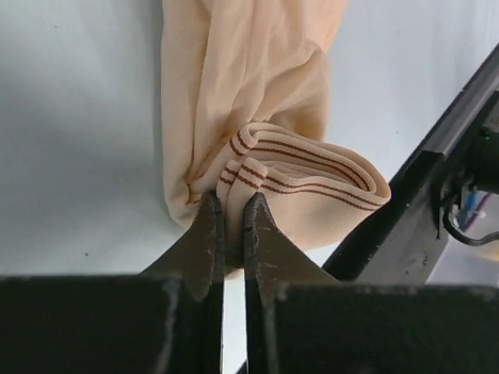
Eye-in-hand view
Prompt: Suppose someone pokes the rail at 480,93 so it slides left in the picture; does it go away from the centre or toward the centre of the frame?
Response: toward the centre

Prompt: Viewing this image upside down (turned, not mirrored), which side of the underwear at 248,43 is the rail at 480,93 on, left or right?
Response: left

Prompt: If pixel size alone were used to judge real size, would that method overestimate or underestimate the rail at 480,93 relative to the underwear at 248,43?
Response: underestimate

